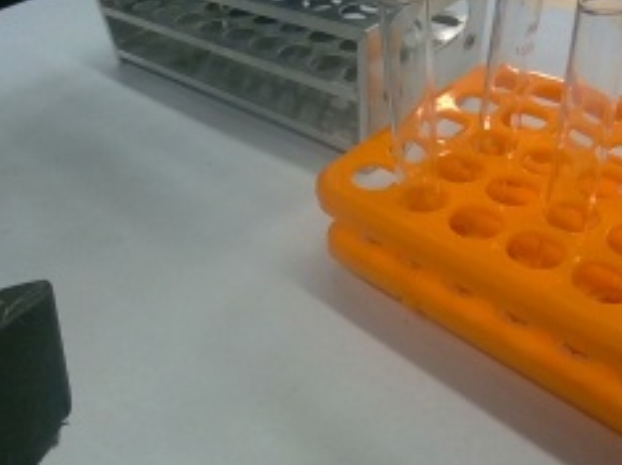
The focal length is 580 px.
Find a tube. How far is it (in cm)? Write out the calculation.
Pixel: (604, 25)
Edges: (562, 104), (612, 114)
Apparent span = √((612 - 562)² + (114 - 104)²) = 51 px
Real span ≈ 1.4 cm
Depth = focal length × real span / apparent span = 580 × 1.4 / 51 = 15.9 cm
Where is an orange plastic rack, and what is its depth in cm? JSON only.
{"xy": [535, 289], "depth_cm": 17.2}
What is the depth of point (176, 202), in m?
0.302
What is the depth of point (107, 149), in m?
0.344
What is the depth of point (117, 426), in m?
0.209
